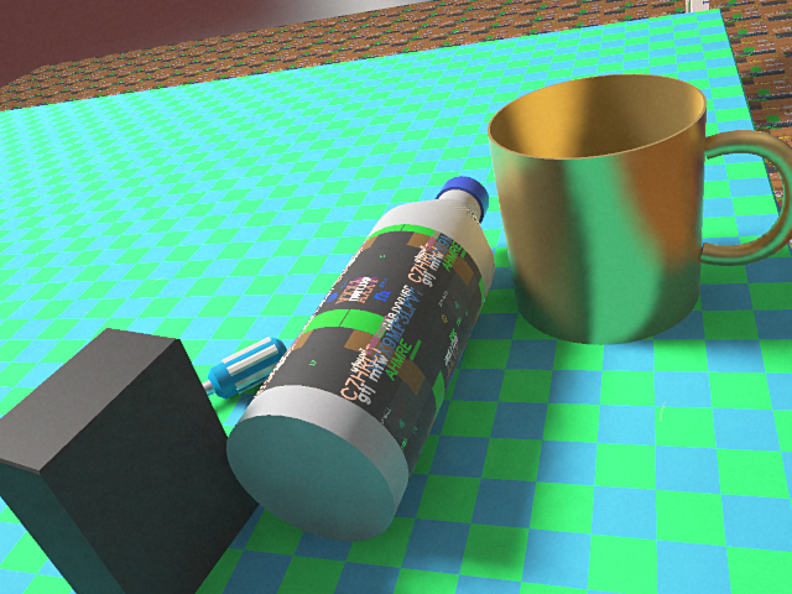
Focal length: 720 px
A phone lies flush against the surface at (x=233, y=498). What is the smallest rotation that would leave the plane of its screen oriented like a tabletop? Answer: 90°
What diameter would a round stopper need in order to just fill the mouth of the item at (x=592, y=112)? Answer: 9.3 cm
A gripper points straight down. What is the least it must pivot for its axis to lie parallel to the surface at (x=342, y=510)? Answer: 0°
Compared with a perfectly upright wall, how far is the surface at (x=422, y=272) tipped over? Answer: 56°
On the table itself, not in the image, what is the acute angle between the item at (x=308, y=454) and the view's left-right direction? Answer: 70°
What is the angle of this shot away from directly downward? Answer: 57°
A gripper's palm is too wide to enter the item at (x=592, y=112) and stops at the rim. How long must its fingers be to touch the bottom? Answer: 9.3 cm
